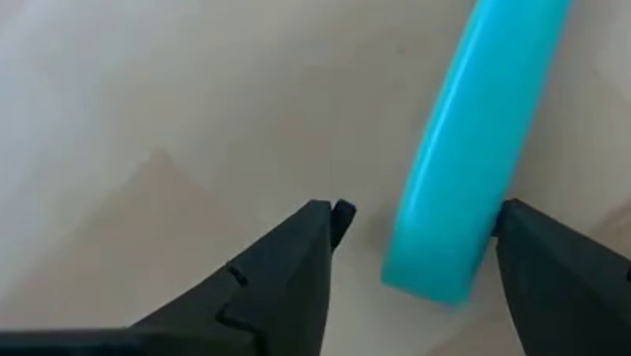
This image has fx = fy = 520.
Q1. Which of these is closer to the viewer: the teal handle near (499, 64) or pixel (86, 245)? Format: JSON
A1. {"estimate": "teal handle near (499, 64)"}

Q2. i need the depth for pixel (134, 127)
(Unit: m) Format: JSON
A2. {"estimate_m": 0.122}

Q3. Checking: how far is pixel (620, 150) from my camera right now (m)? Format: JSON
A3. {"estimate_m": 0.101}

Q4. Of pixel (251, 169) and pixel (320, 318), which one is farther from the camera? Format: JSON
A4. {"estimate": "pixel (251, 169)"}

Q5. I'm wondering how far the teal handle near (499, 64) is from pixel (134, 127). (Unit: m) Format: JSON
A5. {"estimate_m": 0.082}

Q6. Depth estimate for pixel (579, 250), please. (Unit: m) Format: JSON
A6. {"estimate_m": 0.077}

